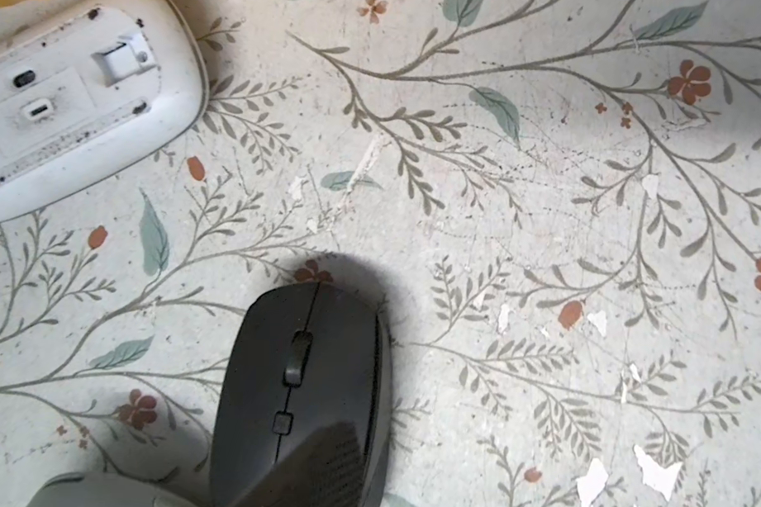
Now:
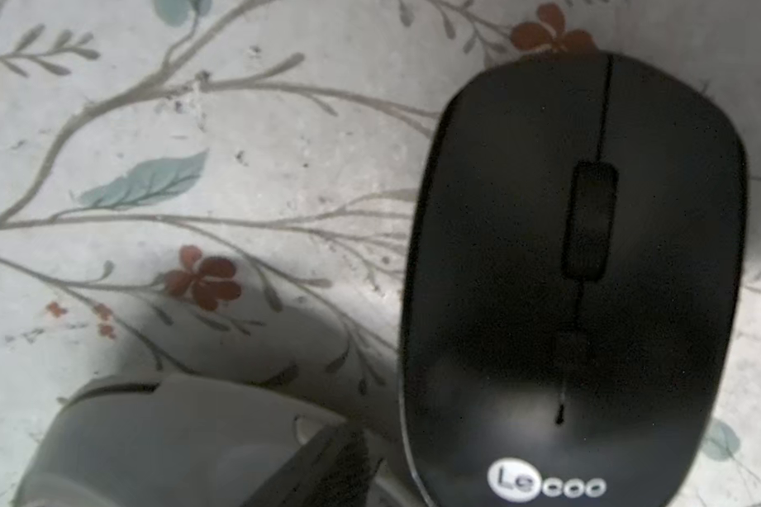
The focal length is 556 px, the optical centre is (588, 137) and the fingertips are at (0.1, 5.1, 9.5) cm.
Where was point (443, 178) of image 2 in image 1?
[241, 343]
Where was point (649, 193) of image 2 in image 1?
[329, 345]
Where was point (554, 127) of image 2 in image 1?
[289, 315]
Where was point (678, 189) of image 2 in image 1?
[342, 344]
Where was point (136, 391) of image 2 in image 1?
[75, 481]
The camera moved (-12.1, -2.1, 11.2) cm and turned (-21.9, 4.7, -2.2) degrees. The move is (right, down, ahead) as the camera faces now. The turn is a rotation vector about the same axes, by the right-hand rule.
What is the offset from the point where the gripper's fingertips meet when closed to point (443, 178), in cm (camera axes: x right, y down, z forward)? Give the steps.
Match in image 1: (241, 343)
Lens distortion: small
With the camera's turn undone = (241, 343) rotated by (21.9, -4.7, 2.2) degrees = (194, 113)
Disparity in x = 194 - 443 = -249 px
Pixels from centre = 194 - 588 = -394 px
Depth = (focal length × move right - pixels from centre × move ahead) / disparity = (556 × (-12.1) - (-394) × 11.2) / (-249) = (-6727.6 - (-4412.8)) / (-249) = -2314.8 / (-249) = 9.3 cm
Right of the camera = (x - centre x) × depth / focal length = (443 - 588) × 9.3 / 556 = -2.4 cm
Down from the camera = (y - centre y) × depth / focal length = (178 - 137) × 9.3 / 556 = 0.7 cm
From the fingertips = (right, down, depth) - fingertips = (-2.4, 0.7, 9.3) - (0.1, 5.1, 9.5) = (-2.5, -4.4, -0.2) cm
Between the fingers? no
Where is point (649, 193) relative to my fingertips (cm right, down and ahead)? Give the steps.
Match in image 1: (329, 345)
Lens distortion: small
With the camera's turn undone = (329, 345) rotated by (21.9, -4.7, 2.2) degrees = (286, 117)
Disparity in x = 286 - 649 = -363 px
Pixels from centre = 286 - 588 = -302 px
Depth = (focal length × move right - pixels from centre × move ahead) / disparity = (556 × (-12.1) - (-302) × 11.2) / (-363) = (-6727.6 - (-3382.4)) / (-363) = -3345.2 / (-363) = 9.2 cm
Right of the camera = (x - centre x) × depth / focal length = (649 - 588) × 9.2 / 556 = 1.0 cm
Down from the camera = (y - centre y) × depth / focal length = (193 - 137) × 9.2 / 556 = 0.9 cm
From the fingertips = (right, down, depth) - fingertips = (1.0, 0.9, 9.2) - (0.1, 5.1, 9.5) = (0.9, -4.2, -0.3) cm
Between the fingers? no
